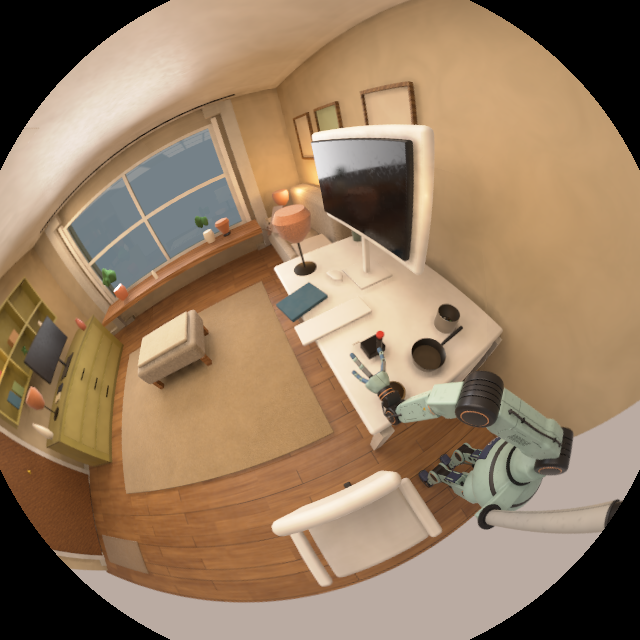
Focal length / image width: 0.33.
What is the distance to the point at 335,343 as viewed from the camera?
1.119 metres

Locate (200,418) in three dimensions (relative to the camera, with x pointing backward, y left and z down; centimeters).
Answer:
(-168.8, 116.0, 95.6)

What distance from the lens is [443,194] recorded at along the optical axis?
101.0 centimetres

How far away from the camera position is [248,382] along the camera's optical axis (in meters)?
1.883

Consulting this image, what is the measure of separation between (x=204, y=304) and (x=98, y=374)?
6.922ft

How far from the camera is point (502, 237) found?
780mm

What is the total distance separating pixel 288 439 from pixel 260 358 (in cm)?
86.0

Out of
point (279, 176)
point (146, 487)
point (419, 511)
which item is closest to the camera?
point (419, 511)

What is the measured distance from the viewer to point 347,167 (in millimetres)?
881

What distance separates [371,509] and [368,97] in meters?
2.573

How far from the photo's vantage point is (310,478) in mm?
1275

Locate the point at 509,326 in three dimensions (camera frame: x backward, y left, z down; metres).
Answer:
(-0.953, -1.178, 0.040)

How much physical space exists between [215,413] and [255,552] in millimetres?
1329

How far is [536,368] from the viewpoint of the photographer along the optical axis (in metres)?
0.795

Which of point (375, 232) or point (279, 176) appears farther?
point (279, 176)

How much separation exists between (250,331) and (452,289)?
2010mm

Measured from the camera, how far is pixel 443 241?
1.226 meters

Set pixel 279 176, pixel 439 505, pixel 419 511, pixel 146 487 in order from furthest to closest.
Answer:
pixel 279 176 → pixel 146 487 → pixel 439 505 → pixel 419 511

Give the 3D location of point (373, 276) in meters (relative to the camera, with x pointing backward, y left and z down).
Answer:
(-1.388, -0.362, -0.294)

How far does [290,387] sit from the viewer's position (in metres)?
1.788

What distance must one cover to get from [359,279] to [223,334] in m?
1.762

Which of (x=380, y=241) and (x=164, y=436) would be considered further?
(x=164, y=436)

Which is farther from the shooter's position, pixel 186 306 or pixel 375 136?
pixel 186 306
